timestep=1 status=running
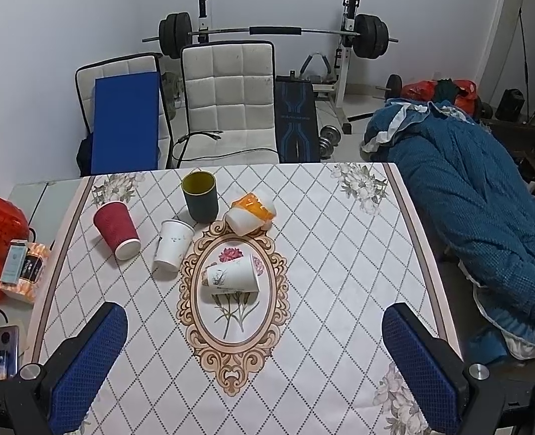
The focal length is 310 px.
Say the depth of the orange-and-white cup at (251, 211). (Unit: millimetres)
~645 mm
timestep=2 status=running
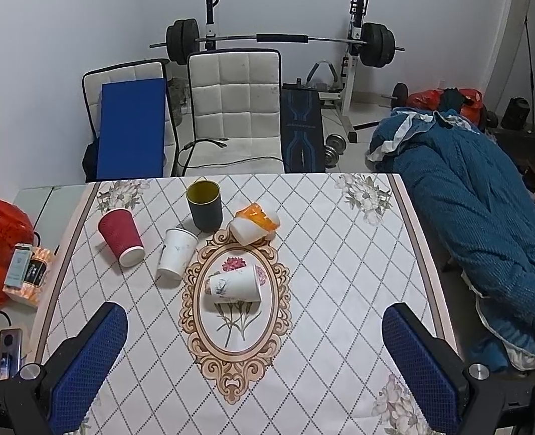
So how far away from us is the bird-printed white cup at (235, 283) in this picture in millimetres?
~560 mm
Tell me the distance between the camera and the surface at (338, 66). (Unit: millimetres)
~2265 mm
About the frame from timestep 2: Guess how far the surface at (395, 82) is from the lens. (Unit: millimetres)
~2405 mm
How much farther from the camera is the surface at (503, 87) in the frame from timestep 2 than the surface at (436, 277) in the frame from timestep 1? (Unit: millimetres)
1712 mm
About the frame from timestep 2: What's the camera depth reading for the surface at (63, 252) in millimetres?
~655 mm
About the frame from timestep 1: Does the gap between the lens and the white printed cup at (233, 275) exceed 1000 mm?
no
